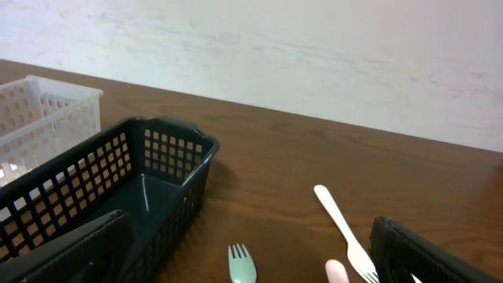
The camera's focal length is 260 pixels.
The black basket at (134, 171) sits 28.7 centimetres from the gripper's fingertips.
The container at (65, 111) sits 30.0 centimetres from the gripper's fingertips.
